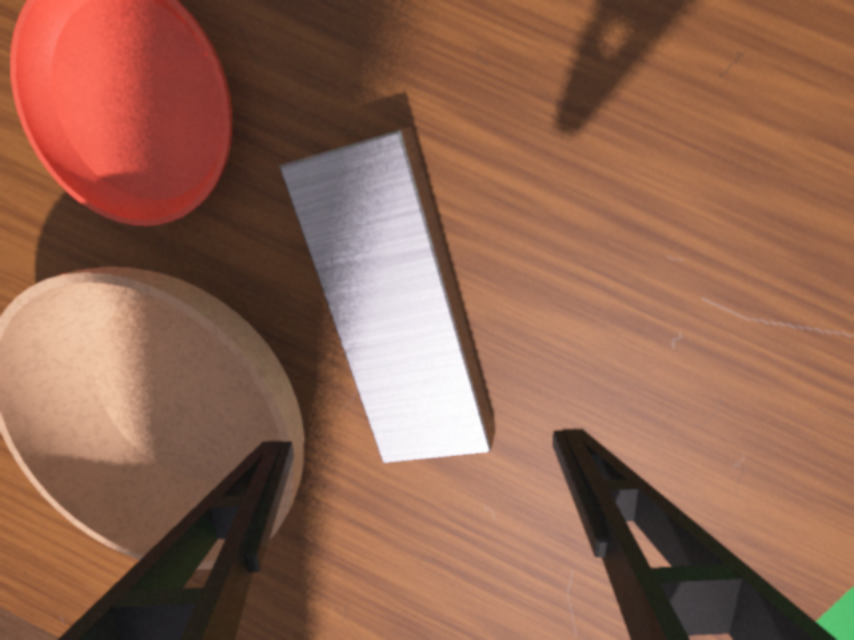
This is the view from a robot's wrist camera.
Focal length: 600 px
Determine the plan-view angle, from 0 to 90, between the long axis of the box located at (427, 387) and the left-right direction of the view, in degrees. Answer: 74 deg
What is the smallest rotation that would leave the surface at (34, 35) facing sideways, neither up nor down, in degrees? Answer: 27 deg
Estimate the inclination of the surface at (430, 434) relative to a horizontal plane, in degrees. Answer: 0 deg
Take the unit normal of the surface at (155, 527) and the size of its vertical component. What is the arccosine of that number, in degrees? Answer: 70 deg
